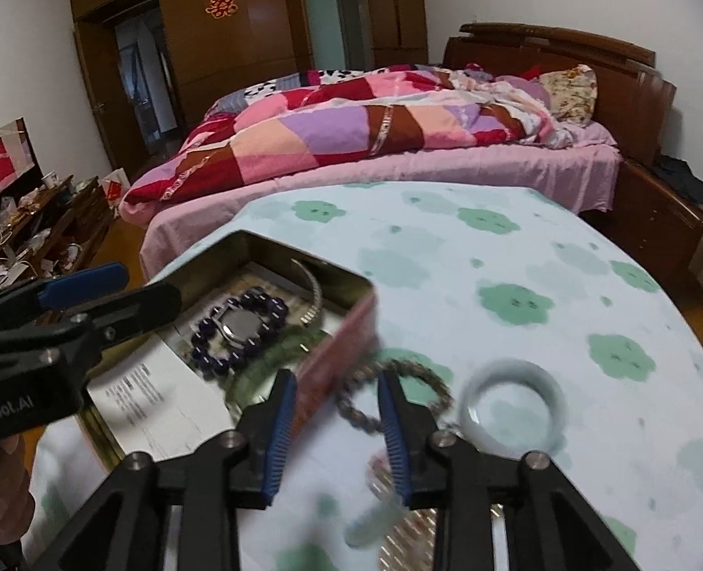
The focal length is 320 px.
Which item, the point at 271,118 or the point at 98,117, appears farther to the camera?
the point at 98,117

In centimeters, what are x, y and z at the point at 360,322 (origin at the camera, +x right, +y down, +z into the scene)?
(0.6, 2.2, 19.6)

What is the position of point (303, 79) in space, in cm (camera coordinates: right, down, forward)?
(-28.6, -133.7, 173.7)

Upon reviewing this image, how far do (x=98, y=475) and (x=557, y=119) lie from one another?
1.792 m

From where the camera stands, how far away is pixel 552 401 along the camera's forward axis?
16.7 centimetres

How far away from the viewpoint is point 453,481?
6.2 cm

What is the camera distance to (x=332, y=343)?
0.577 feet

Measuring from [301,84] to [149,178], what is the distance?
131.9 cm

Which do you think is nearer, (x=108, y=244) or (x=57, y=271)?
(x=57, y=271)

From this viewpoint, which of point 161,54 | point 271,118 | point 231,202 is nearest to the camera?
point 231,202

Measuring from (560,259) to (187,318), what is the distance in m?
0.353

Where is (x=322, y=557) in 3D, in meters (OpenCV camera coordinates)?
(-0.012, 0.139, 0.119)

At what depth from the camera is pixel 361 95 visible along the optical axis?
1.042m

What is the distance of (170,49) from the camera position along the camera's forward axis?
6.743 ft

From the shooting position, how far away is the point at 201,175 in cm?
78.0

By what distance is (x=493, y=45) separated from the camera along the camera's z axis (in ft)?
5.479

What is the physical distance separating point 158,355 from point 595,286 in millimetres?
386

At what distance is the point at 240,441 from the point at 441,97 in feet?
4.313

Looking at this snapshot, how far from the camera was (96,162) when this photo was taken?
213.6 cm

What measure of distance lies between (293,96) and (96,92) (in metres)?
2.753

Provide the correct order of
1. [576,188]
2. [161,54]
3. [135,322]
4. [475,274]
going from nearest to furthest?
[135,322] < [475,274] < [576,188] < [161,54]

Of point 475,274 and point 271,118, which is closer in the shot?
point 475,274

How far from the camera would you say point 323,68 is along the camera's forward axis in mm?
3220
